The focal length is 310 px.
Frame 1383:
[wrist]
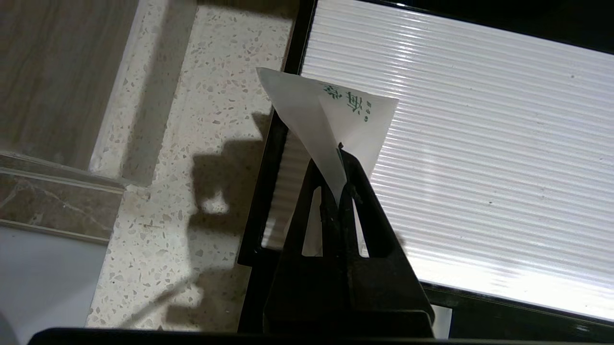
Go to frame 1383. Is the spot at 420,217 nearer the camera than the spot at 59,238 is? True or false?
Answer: True.
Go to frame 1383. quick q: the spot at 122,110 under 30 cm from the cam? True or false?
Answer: True.
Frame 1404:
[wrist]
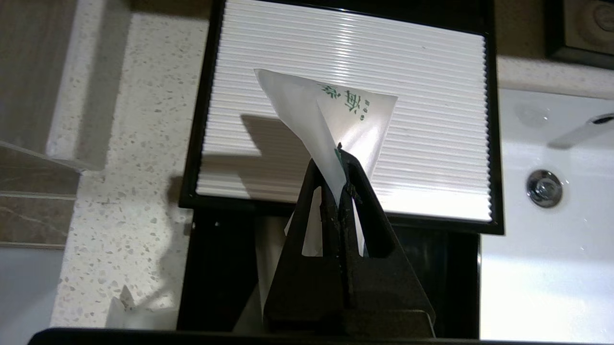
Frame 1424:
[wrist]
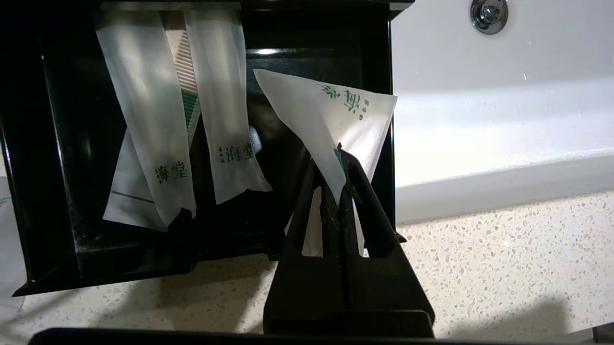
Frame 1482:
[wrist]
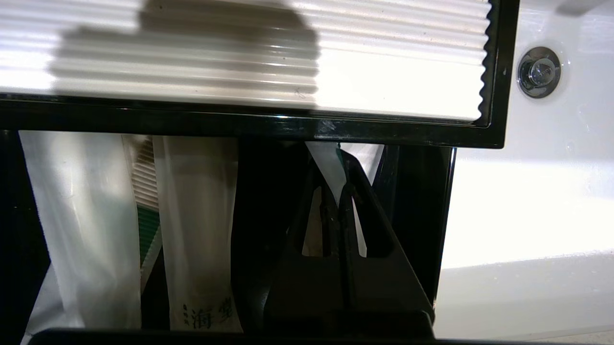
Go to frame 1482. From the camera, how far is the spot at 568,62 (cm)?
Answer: 35.2 cm.
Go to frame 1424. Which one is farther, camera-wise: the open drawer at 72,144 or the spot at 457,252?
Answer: The spot at 457,252.
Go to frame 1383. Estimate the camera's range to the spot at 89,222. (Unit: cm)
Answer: 45.8 cm.
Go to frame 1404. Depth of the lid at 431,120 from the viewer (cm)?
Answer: 22.8 cm.
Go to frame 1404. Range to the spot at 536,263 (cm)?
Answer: 41.9 cm.
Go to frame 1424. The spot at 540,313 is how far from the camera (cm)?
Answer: 28.2 cm.
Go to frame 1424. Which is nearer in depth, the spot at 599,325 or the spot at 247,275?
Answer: The spot at 247,275.
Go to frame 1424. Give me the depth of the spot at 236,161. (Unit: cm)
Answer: 19.4 cm.
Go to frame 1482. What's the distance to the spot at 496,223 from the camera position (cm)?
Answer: 34.3 cm.
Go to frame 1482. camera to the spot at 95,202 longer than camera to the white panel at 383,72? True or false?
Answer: True.
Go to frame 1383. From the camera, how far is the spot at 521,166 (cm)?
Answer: 16.6 cm.
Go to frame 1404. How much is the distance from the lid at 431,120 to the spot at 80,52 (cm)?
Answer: 26.3 cm.
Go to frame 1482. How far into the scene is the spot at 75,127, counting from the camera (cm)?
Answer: 8.4 cm.
